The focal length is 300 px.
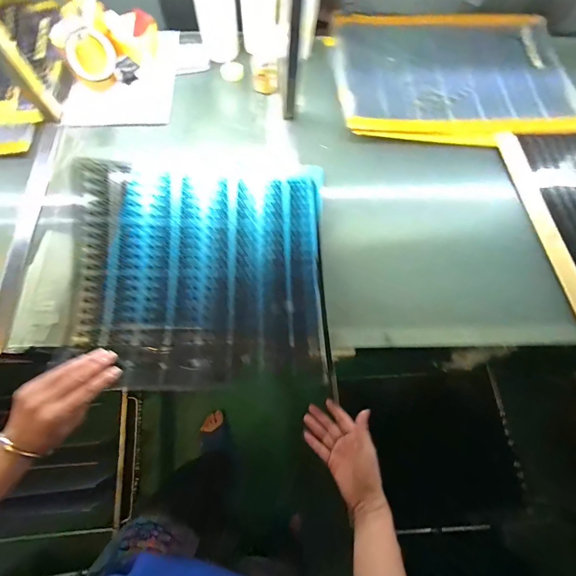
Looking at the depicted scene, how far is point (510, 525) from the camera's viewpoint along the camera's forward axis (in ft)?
3.118

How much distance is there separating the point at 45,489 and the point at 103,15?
1.149 metres

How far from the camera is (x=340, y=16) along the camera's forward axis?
78.4 cm

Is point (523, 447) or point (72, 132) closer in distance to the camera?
point (72, 132)

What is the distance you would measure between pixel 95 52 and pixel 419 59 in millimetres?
729

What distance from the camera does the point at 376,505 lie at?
0.428 metres

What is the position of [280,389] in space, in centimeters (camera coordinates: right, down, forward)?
(-3.4, 41.1, 124.2)

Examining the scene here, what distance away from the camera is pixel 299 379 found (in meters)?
1.245

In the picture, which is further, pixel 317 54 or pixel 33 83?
pixel 317 54

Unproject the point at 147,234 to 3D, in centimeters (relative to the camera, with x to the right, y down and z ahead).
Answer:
(-22.4, -8.4, 47.1)

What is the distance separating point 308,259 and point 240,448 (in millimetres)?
1004

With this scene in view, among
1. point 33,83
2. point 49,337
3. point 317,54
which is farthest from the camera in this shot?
point 317,54

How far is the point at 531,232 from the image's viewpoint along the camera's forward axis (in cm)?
62.6

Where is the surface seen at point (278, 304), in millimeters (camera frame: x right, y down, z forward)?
(-17, 25, 470)

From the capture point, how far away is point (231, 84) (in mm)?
688

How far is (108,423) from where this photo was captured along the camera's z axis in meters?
0.922

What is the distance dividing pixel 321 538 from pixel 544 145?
132.3 cm

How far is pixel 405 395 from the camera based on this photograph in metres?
1.114

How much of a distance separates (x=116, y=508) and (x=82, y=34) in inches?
46.84

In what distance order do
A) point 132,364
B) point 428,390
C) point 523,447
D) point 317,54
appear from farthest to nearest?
point 523,447 → point 428,390 → point 317,54 → point 132,364

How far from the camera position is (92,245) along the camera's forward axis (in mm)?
456

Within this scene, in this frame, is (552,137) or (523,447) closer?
(552,137)

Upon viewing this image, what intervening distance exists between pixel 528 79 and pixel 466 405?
0.924 m
